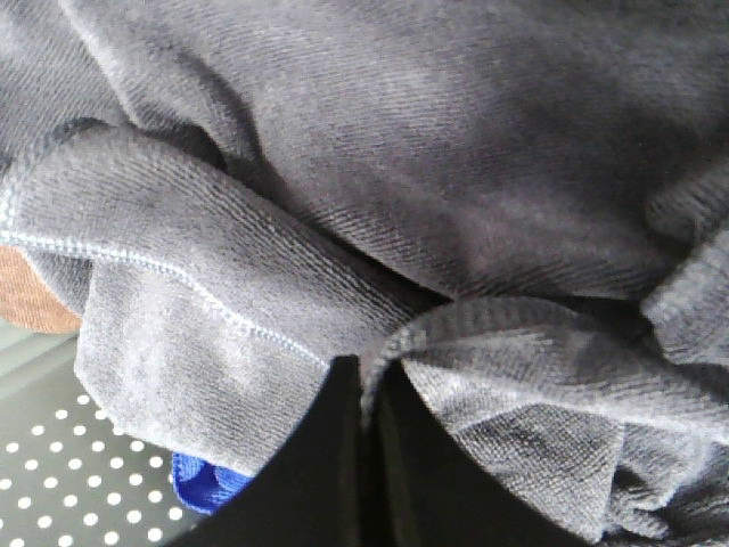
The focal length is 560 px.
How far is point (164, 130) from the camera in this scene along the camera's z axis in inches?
6.06

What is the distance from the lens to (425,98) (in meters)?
0.14

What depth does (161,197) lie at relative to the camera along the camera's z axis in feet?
0.48

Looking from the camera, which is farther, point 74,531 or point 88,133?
point 74,531

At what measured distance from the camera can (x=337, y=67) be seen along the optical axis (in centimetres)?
14.5

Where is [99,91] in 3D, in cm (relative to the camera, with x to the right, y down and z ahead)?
(-7.3, -4.3, 15.7)

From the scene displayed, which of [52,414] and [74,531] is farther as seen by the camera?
[52,414]

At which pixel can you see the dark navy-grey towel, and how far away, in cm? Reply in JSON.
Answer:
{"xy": [433, 171], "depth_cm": 14.9}

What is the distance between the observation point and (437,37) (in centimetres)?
13.2

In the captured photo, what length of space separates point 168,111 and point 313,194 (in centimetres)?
4.5

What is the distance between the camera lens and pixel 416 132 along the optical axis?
147 millimetres

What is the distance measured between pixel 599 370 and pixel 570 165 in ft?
0.16

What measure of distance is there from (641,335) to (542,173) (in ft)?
0.14

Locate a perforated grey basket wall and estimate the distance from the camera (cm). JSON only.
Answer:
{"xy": [57, 478], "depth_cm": 20.5}

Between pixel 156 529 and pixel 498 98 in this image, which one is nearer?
pixel 498 98

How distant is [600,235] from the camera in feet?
0.44

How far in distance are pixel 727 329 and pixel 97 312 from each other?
0.576 ft

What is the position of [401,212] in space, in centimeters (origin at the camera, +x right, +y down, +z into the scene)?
(1.0, -1.0, 14.8)

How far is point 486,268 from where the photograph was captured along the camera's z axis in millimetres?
141
